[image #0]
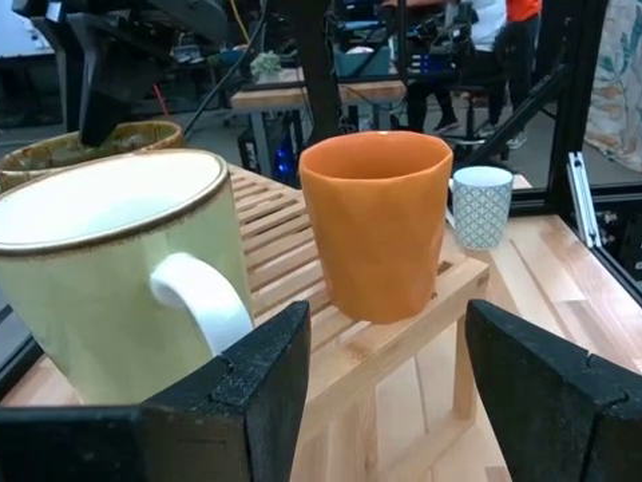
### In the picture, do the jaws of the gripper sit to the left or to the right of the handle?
right

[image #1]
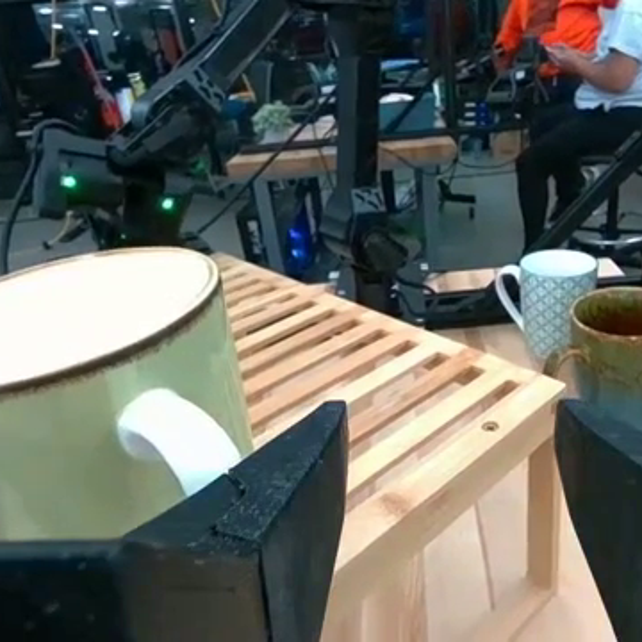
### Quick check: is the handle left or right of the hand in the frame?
left

